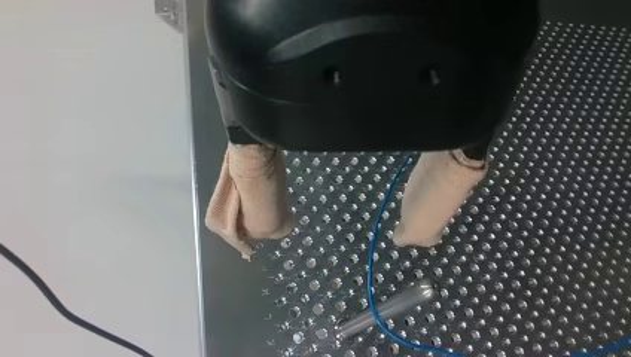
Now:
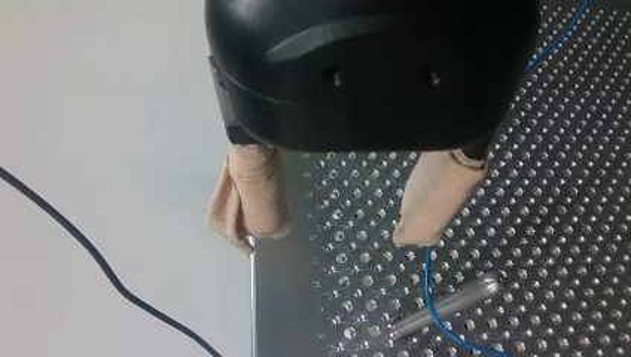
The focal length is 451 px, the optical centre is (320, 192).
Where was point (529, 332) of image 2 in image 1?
[464, 324]
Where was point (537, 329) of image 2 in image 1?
[472, 322]
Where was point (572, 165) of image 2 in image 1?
[499, 167]
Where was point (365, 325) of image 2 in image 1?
[313, 328]
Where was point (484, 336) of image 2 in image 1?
[423, 331]
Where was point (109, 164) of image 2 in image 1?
[43, 178]
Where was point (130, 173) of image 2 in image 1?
[66, 187]
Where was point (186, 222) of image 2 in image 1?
[129, 236]
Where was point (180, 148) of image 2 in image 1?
[120, 159]
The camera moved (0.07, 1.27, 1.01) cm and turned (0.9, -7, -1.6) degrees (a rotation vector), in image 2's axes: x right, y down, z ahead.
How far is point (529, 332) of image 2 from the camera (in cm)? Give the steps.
Match in image 1: (464, 324)
Lens distortion: small
With the camera's turn undone = (464, 324) rotated by (-0.9, 7, 1.6) degrees = (524, 343)
Disparity in y = 343 − 332 = 11 px
Pixels from centre = 343 − 192 = 151 px
Depth = (focal length × move down − pixels from centre × move ahead) / disparity = (451 × 1.27 − 151 × 1.01) / 11 = (572.77 − 152.51) / 11 = 420.26 / 11 = 38.2 cm
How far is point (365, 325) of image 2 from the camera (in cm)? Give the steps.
Match in image 1: (313, 328)
Lens distortion: small
With the camera's turn undone = (313, 328) rotated by (-0.9, 7, 1.6) degrees = (364, 337)
Disparity in y = 337 − 325 = 12 px
Pixels from centre = 337 − 192 = 145 px
Depth = (focal length × move down − pixels from centre × move ahead) / disparity = (451 × 1.27 − 145 × 1.01) / 12 = (572.77 − 146.45) / 12 = 426.32 / 12 = 35.5 cm
